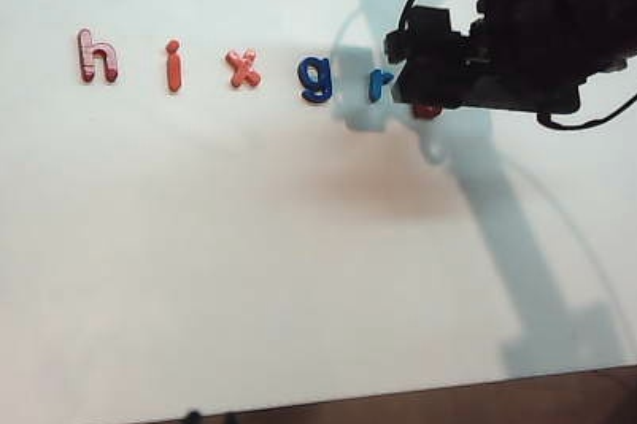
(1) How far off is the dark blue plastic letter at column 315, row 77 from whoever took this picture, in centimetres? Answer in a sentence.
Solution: It's roughly 49.5 cm from the lens.
